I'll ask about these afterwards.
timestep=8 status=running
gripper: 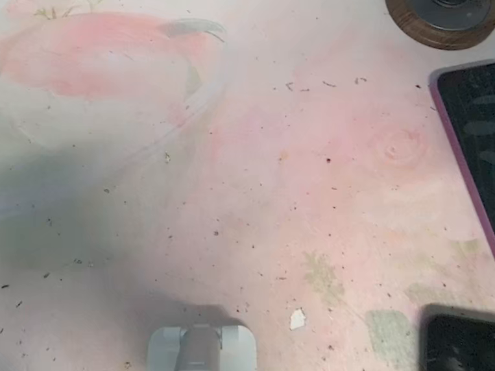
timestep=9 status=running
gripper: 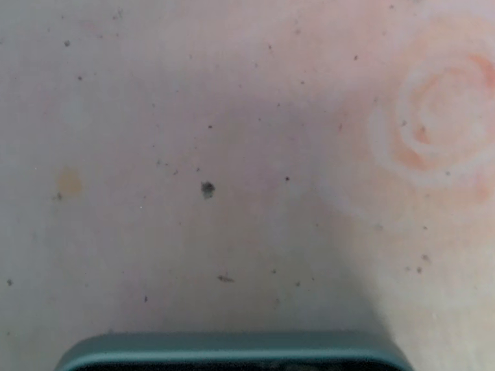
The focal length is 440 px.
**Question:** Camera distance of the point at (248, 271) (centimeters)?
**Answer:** Roughly 10.3 cm

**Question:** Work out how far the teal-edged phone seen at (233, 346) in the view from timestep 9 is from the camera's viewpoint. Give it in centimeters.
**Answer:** Roughly 9.3 cm

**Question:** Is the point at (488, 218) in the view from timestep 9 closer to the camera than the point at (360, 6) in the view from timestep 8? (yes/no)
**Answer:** Yes

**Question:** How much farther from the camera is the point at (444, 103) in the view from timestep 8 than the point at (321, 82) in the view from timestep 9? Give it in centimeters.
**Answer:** 23.6 cm

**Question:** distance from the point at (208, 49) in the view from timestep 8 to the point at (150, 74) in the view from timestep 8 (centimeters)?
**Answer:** Roughly 5.1 cm

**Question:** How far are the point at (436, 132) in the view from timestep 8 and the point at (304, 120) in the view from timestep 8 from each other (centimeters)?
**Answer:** Roughly 10.1 cm

